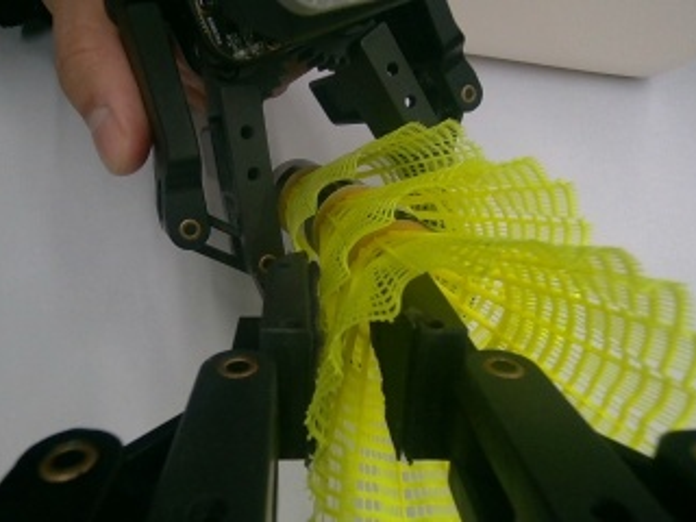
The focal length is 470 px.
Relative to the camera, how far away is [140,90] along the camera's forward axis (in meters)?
0.102

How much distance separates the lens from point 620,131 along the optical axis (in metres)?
0.301

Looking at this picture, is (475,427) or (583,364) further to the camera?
(583,364)

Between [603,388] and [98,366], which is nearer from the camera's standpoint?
[603,388]

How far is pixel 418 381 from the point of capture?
0.076 metres

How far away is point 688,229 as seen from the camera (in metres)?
0.291

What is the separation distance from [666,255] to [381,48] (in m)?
0.230

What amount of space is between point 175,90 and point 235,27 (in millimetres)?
19

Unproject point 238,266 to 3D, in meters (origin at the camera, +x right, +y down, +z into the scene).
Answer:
(-0.030, 0.001, 0.128)

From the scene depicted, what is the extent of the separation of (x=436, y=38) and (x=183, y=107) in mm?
72

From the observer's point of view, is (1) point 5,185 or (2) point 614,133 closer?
(1) point 5,185

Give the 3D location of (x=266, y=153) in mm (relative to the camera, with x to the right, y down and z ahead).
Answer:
(-21, -27, 117)

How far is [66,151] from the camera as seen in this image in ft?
0.583

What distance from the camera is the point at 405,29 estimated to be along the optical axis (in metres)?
0.136

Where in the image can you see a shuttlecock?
(518, 286)

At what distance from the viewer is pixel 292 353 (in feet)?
0.244

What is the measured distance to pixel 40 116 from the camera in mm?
178
